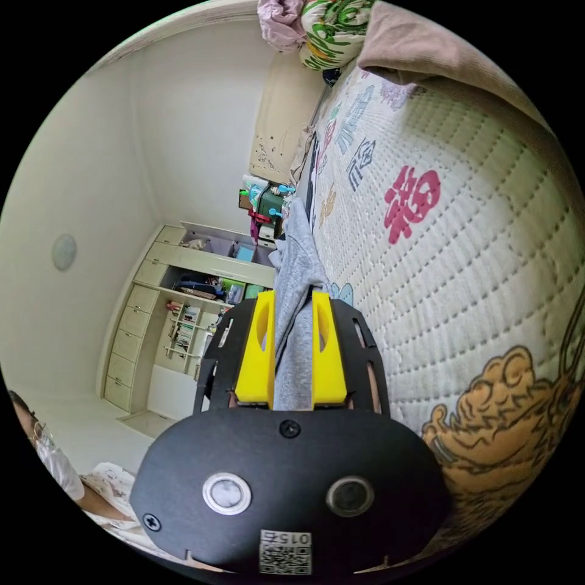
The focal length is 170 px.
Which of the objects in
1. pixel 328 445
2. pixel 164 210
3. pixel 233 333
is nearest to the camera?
pixel 328 445

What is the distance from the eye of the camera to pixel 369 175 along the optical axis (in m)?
0.162

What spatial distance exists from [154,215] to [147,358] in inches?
100.07

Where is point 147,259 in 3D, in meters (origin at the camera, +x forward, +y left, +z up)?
(2.414, 2.543, 0.656)

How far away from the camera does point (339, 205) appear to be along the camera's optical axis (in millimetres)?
241

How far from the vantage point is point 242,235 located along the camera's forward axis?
280.4 cm

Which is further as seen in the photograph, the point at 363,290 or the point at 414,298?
the point at 363,290

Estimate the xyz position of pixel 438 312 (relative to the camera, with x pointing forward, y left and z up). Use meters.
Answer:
(0.070, -0.077, -0.008)

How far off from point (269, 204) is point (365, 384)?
2164mm

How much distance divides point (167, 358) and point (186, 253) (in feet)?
6.087

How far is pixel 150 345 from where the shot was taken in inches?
88.88

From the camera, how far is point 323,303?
0.344ft

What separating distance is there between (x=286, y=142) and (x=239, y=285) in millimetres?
2141

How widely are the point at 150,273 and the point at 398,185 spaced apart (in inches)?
131.92

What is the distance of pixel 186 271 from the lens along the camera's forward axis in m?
2.704

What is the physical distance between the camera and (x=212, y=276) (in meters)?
2.787

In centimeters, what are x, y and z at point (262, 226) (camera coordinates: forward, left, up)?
(221.0, 37.3, 95.2)

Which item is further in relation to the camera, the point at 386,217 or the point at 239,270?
the point at 239,270

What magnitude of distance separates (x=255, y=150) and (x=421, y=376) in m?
2.351

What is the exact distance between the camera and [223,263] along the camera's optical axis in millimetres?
2738

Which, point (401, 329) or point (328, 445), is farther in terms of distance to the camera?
point (401, 329)

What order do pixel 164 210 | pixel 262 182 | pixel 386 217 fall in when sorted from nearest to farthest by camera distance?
pixel 386 217 → pixel 262 182 → pixel 164 210

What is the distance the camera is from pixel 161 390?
2237mm
